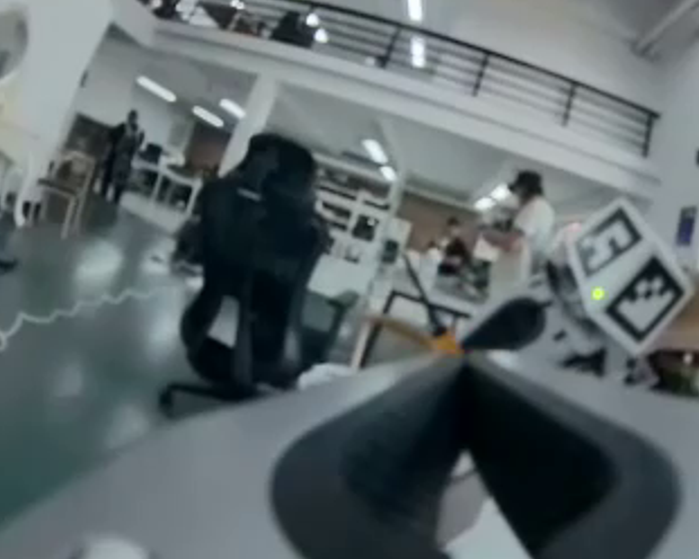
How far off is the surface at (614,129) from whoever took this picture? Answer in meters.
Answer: 3.191 m.
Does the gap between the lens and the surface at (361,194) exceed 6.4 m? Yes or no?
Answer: Yes.
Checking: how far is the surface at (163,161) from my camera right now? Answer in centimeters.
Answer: 770.3 cm.
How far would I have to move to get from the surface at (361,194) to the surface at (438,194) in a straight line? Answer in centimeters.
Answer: 193.4 cm.
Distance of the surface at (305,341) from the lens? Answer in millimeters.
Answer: 1442 mm.
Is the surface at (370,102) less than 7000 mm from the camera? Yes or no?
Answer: Yes.
